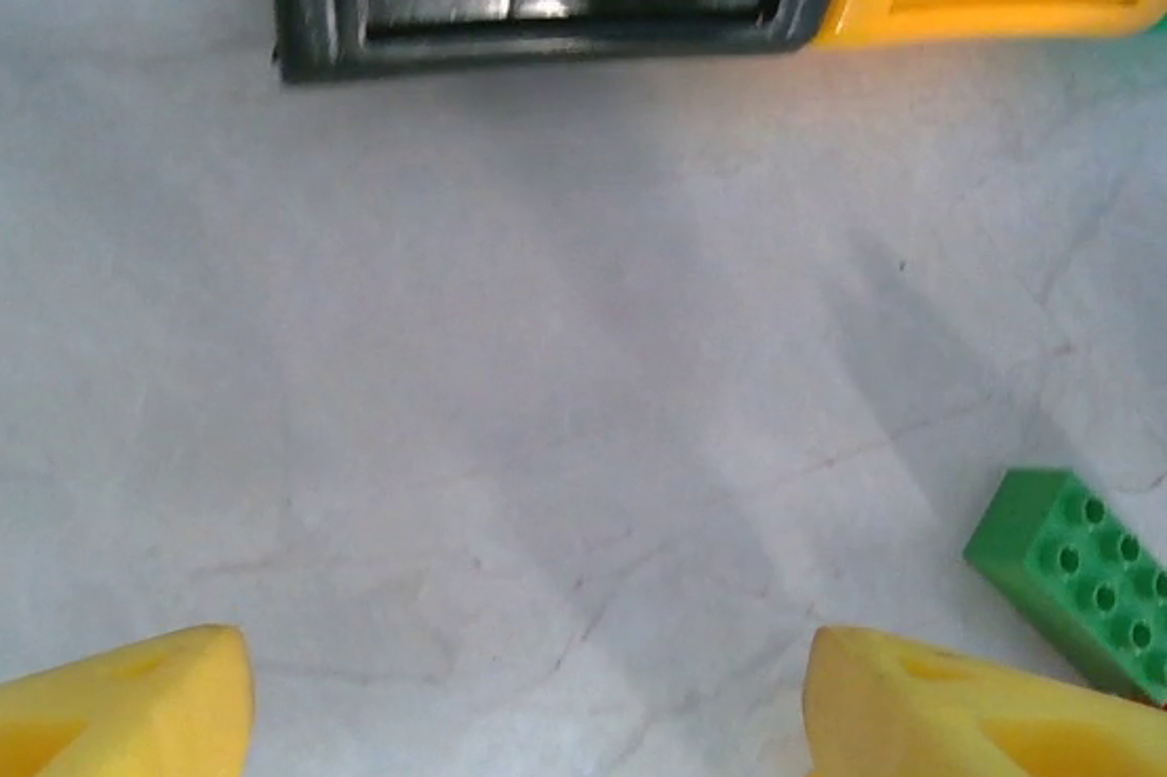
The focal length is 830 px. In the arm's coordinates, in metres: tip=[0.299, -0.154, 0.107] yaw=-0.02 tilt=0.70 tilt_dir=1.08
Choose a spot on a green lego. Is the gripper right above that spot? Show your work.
Green lego: at (1066, 563)
Where the gripper would land: (376, 590)
Offset right in the image ≈ 0.176 m
Offset up in the image ≈ 0.002 m
Image right, in the arm's axes = (cos(yaw), sin(yaw)) = (cos(-0.02), sin(-0.02)) = (1.000, -0.020)
Image up, in the arm's axes = (-sin(yaw), cos(yaw)) = (0.020, 1.000)
Move = offset right × image right + offset up × image up = 0.176 × (1.000, -0.020) + 0.002 × (0.020, 1.000) = (0.176, -0.002) m
Goal = tip + move = (0.299, -0.154) + (0.176, -0.002) = (0.475, -0.156) m
Length of the move = √(0.176² + (-0.002)²) = 0.176 m
Lined up (within 0.02 m)? 0.176 ≥ 0.02, so no
